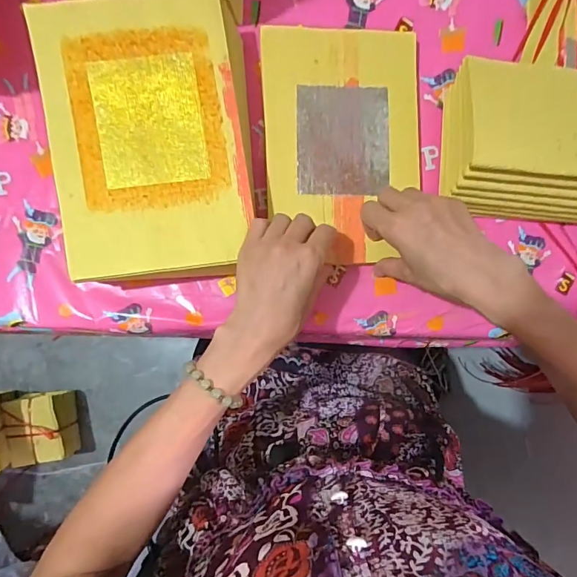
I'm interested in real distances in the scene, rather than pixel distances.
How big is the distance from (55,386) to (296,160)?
41.57 inches

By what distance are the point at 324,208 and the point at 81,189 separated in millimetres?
215

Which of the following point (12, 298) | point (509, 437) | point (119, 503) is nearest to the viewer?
point (119, 503)

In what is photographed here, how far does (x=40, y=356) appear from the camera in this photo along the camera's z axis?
46.27 inches

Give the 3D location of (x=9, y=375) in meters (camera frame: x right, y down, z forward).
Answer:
(-0.735, 0.250, 1.171)

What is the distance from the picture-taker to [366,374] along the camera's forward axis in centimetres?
56.4

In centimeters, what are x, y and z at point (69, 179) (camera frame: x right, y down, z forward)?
(-18.2, -8.6, 39.4)

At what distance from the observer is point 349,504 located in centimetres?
28.3

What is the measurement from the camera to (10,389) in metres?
1.163

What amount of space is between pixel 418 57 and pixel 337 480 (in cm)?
42.5

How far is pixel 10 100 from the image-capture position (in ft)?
1.507

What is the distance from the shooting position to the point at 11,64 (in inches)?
18.26

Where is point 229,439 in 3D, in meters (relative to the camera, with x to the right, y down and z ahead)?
(-0.069, 0.188, 0.492)

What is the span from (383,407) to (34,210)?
418 mm

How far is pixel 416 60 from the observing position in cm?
45.5

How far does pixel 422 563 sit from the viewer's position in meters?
0.214

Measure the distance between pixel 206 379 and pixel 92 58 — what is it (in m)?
0.291

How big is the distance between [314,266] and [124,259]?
0.163 metres

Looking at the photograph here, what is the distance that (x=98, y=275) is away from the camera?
376 mm

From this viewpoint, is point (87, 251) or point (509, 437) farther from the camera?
point (509, 437)

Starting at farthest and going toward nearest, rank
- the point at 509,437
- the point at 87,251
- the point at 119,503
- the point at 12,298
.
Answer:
1. the point at 509,437
2. the point at 12,298
3. the point at 87,251
4. the point at 119,503

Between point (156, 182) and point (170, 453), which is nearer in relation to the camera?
point (170, 453)

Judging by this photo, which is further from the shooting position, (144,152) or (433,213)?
(144,152)
